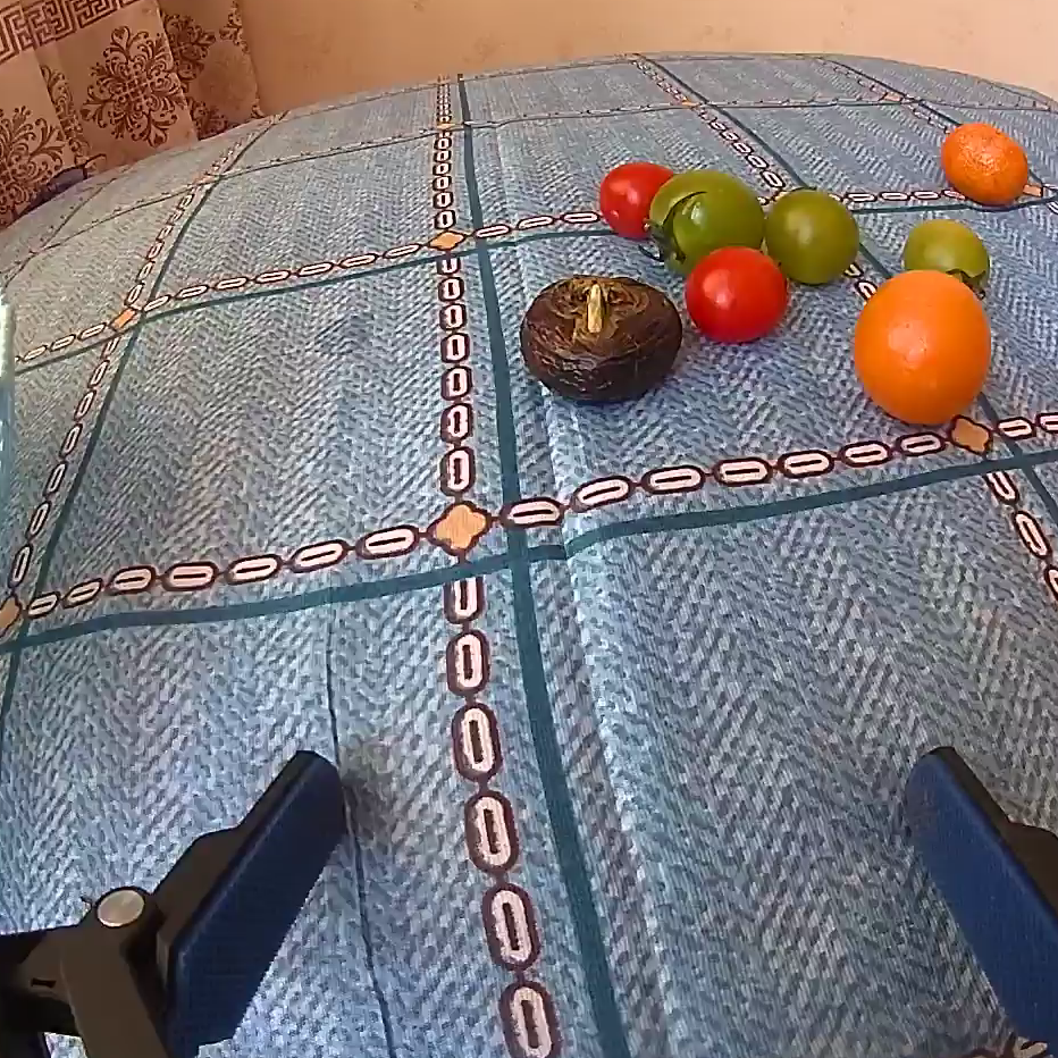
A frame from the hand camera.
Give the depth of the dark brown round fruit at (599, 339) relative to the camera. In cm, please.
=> 15.2 cm
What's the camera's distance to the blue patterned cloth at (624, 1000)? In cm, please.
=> 9.0 cm
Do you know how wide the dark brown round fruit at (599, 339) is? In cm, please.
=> 3.8 cm
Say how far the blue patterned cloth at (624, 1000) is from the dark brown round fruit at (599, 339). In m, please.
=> 0.131 m
